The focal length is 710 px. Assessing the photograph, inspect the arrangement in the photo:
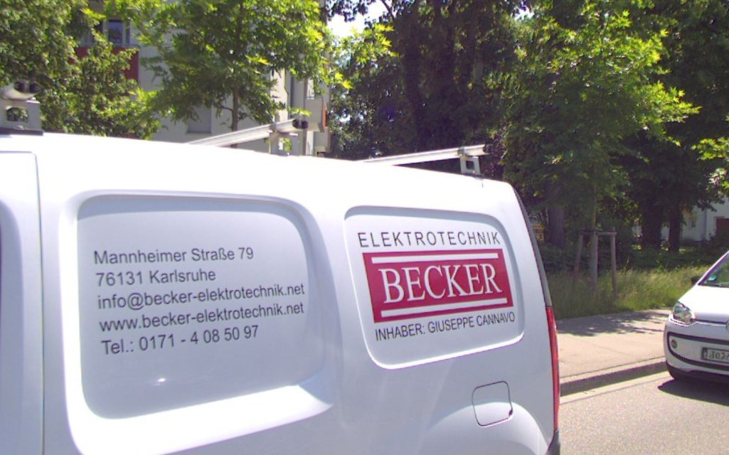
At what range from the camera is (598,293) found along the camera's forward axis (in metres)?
12.6

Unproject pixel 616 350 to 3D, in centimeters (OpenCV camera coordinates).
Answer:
(292, 137, 828)

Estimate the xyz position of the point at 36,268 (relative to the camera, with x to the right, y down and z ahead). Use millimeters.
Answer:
(-749, 90, 1587)

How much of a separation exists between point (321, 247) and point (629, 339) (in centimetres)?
794

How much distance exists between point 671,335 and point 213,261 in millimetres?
6471

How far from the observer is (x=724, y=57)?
23.6 metres

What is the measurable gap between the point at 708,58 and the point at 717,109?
169 centimetres

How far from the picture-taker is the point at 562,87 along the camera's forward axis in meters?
13.3

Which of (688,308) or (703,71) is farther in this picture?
(703,71)

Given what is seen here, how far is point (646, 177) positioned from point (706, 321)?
62.9 ft

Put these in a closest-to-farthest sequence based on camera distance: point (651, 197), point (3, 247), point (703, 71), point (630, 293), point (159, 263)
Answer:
point (3, 247), point (159, 263), point (630, 293), point (703, 71), point (651, 197)

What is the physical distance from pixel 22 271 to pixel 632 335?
910 centimetres

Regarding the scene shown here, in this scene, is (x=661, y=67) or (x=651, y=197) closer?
(x=661, y=67)

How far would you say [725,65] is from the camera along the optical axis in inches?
1066

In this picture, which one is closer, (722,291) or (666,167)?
(722,291)

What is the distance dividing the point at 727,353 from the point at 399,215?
5.52m

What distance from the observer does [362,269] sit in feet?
7.54

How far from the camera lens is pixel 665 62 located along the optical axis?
2419 cm

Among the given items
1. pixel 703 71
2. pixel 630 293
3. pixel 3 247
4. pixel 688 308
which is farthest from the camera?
pixel 703 71

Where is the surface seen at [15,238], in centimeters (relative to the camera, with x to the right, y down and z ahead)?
(-80, 2, 160)

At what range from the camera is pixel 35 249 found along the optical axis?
161 cm

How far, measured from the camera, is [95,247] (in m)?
1.73

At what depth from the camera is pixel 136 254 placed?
1.82 meters
